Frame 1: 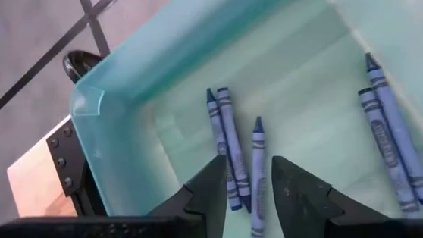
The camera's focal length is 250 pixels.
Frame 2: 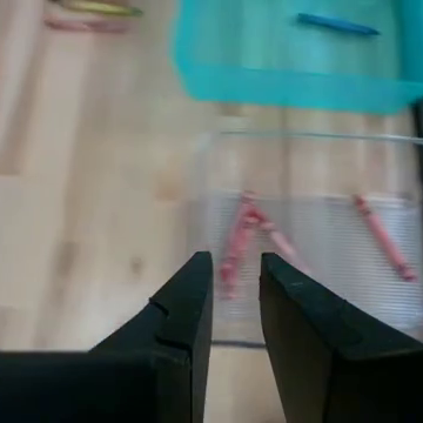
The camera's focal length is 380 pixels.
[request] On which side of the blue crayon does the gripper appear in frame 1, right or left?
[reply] left
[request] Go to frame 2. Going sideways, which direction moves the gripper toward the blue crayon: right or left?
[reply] right
